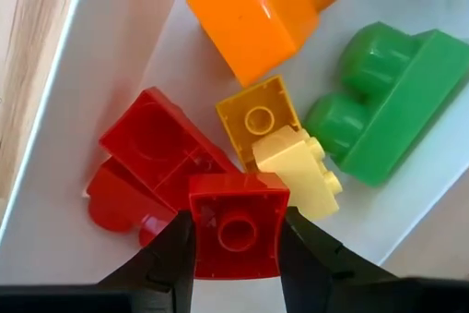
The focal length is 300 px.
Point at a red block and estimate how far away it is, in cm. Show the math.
Location: (239, 201)
Edges: (239, 174), (239, 278)
Apparent span = 278 - 174 = 104 px
True span ≈ 3.5 cm
Depth = focal length · true span / apparent span = 300 · 3.5 / 104 = 10.1 cm
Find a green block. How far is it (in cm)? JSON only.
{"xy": [404, 69], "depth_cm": 11.4}
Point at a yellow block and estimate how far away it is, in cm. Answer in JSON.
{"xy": [287, 151], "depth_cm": 11.0}
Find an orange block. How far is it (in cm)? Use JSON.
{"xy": [259, 30], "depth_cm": 8.2}
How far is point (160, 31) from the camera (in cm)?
14.5
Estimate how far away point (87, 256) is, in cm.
13.8
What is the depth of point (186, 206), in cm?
12.6
